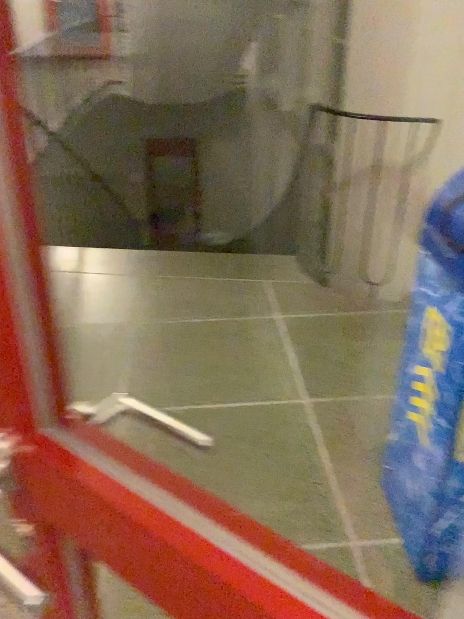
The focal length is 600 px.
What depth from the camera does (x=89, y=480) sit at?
0.50m

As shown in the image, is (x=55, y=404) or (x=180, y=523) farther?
(x=55, y=404)

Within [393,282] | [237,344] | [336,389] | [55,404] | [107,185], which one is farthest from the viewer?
[107,185]

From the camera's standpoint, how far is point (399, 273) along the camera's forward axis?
303 cm

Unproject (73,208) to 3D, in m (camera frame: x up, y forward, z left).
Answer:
(0.74, 4.40, 1.16)

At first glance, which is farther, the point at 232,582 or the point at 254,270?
the point at 254,270

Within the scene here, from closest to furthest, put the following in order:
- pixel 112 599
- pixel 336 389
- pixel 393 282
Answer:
pixel 112 599 < pixel 336 389 < pixel 393 282

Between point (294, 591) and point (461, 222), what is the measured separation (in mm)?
1161

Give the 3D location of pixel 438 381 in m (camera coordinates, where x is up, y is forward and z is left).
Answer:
(-0.19, 1.56, -0.54)

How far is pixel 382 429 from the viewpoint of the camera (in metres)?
2.22

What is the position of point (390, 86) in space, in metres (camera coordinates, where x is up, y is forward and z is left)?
(1.29, 3.47, -0.92)

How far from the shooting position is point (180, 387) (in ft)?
8.06

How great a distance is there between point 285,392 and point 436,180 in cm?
132

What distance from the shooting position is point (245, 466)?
81.5 inches

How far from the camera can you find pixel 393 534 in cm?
184

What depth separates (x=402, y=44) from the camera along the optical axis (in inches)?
129

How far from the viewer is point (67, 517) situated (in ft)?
1.57

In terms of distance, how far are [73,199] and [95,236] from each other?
1.04ft

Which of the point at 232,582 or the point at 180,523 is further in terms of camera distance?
the point at 180,523

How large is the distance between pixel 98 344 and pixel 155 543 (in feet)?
7.79

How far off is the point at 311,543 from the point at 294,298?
1.52 m

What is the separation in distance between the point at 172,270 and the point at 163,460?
1.56 metres

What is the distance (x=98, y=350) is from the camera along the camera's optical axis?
270cm
